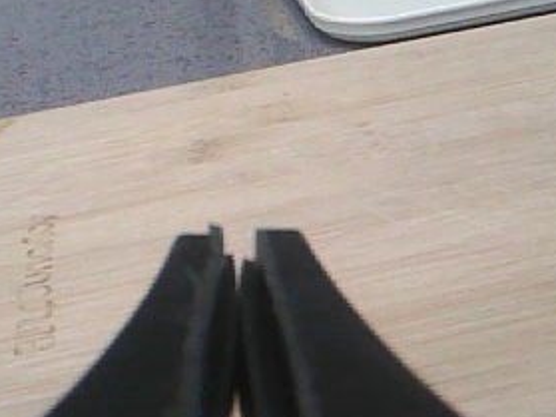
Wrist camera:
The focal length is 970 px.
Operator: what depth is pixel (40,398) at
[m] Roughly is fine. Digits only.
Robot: 0.23
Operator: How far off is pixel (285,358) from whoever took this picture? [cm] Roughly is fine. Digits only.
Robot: 9
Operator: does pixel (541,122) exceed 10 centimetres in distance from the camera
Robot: yes
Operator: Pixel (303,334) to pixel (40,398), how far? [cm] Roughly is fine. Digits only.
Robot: 15
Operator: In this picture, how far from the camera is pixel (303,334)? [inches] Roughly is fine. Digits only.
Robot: 4
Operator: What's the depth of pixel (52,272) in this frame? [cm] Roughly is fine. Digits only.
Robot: 28
